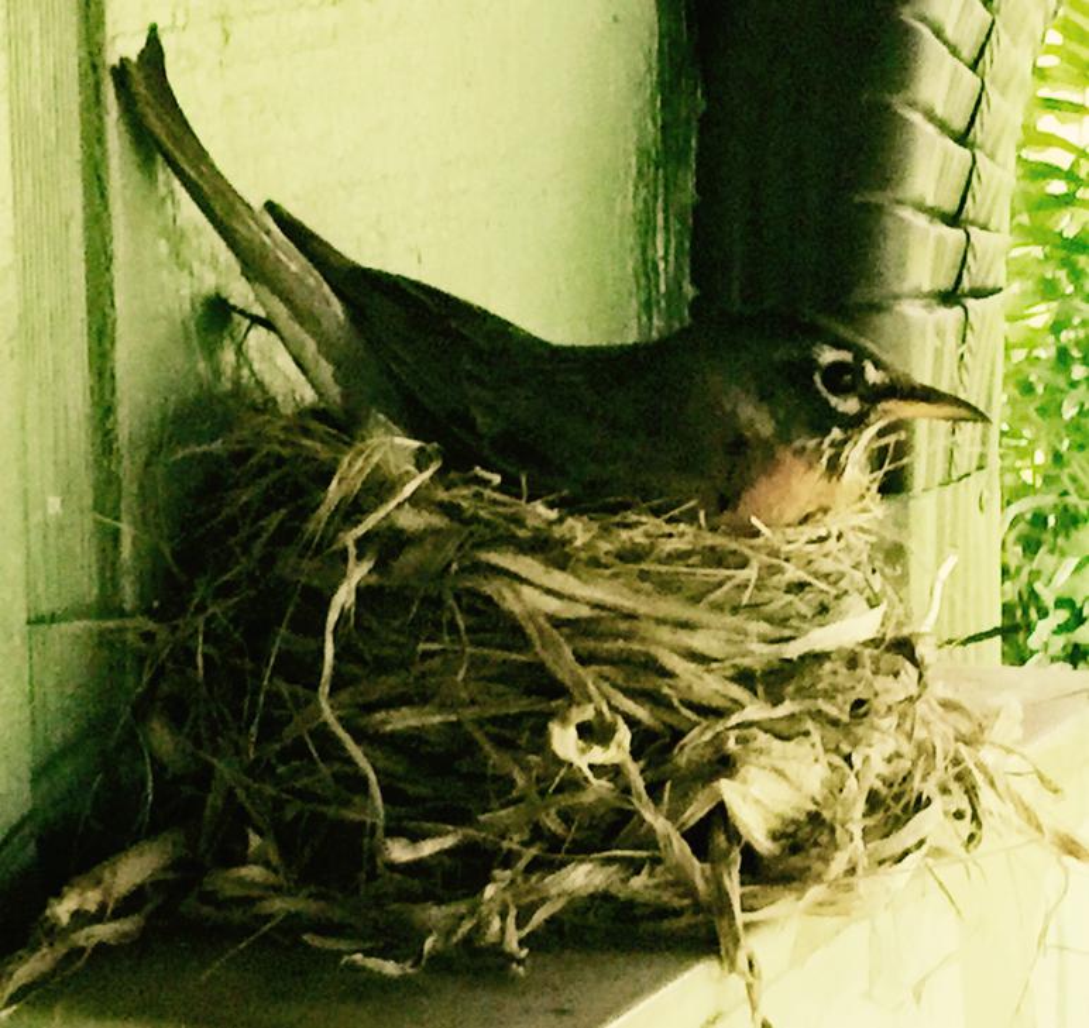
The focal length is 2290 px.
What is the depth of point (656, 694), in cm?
49.2
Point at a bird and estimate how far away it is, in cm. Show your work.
Position in the image: (552, 394)
Edge pixels: (122, 98), (982, 415)
Size in pixels = √((982 − 122)² + (415 − 98)²) = 917 px
Real size ≈ 22.0 cm
Distance from the camera = focal length × real size / size in pixels = 2290 × 22.0 / 917 = 54.9 cm
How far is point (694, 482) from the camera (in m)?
0.547
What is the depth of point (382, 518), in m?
0.503
